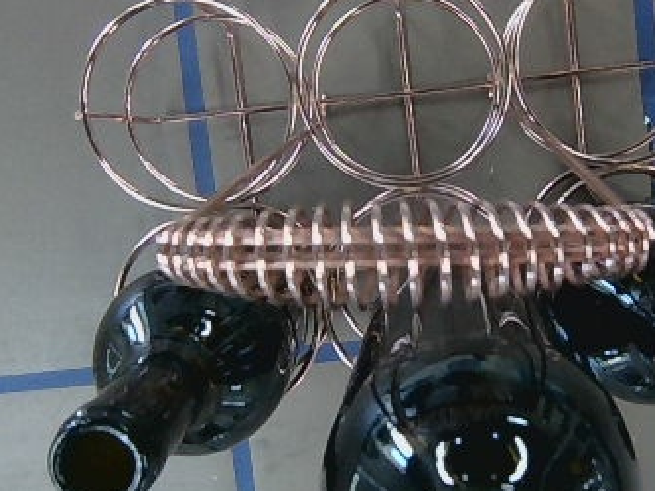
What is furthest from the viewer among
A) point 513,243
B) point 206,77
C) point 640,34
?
point 206,77

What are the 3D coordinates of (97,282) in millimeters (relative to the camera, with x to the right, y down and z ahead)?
(-123, 20, 511)

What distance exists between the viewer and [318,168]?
487 millimetres

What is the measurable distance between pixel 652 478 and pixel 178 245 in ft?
1.294

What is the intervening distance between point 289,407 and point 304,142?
0.145 metres

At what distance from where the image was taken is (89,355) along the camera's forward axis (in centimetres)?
51.7

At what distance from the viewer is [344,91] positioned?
48.0 centimetres

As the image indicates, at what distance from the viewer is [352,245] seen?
162mm

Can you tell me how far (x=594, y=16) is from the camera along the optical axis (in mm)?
460

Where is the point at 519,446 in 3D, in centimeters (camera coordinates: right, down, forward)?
(3.5, 3.7, 16.4)

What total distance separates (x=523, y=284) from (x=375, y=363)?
0.158ft

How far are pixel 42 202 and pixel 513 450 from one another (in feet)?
1.301

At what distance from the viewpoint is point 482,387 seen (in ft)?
0.566

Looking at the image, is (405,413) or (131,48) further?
(131,48)

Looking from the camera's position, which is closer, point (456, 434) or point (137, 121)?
point (456, 434)

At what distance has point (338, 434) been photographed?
0.617ft

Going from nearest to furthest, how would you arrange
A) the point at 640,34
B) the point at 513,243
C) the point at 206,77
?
the point at 513,243 → the point at 640,34 → the point at 206,77

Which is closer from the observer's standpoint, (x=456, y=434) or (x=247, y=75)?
(x=456, y=434)

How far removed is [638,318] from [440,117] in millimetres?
210

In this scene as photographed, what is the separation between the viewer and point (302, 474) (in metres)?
0.510

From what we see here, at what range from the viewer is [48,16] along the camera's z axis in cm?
49.6

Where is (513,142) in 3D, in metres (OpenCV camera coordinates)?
(0.098, -0.054, 0.473)

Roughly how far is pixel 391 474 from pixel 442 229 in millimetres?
47
